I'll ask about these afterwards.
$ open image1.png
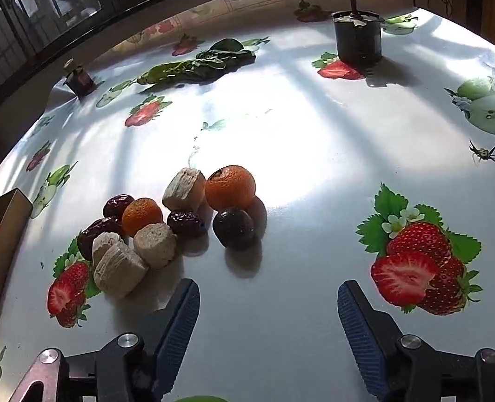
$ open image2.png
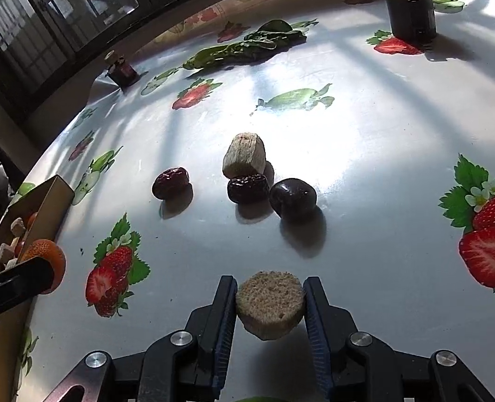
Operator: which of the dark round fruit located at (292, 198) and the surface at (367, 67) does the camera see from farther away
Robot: Farther: the surface at (367, 67)
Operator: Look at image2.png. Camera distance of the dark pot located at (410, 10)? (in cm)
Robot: That's 22.3 cm.
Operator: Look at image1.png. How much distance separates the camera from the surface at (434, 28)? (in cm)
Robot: Close to 30.0 cm.
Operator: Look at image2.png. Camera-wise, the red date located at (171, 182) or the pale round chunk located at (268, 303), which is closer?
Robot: The pale round chunk, it seems.
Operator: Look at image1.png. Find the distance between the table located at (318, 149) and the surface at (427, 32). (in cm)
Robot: Close to 30.8 cm.
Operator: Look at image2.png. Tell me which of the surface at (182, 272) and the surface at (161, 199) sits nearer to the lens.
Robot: The surface at (182, 272), I think.
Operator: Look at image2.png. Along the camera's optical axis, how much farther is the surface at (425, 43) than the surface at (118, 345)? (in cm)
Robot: The surface at (425, 43) is farther by 8.2 cm.
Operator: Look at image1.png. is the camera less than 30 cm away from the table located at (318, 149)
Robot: Yes.
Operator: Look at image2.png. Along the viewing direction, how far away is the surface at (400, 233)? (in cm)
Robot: Estimated at 12.9 cm.
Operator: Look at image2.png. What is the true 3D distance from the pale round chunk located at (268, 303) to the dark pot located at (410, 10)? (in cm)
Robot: 32.3 cm or so.
